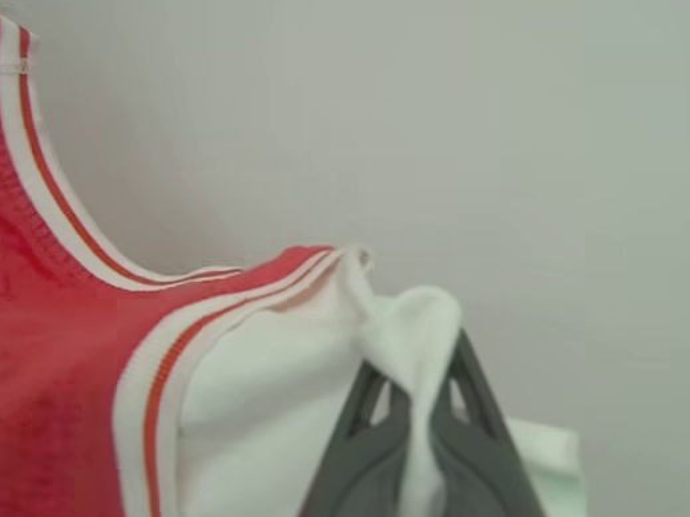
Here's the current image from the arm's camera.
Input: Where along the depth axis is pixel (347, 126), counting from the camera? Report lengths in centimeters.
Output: About 29.1 cm.
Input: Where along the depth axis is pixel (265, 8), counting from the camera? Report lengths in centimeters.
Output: About 29.0 cm.
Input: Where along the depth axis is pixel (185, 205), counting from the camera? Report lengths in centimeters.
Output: About 33.8 cm.
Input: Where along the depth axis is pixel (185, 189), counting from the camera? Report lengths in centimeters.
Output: About 33.5 cm.
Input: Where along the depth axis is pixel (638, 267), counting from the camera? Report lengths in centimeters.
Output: About 26.0 cm.
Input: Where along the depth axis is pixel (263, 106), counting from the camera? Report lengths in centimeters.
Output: About 30.5 cm.
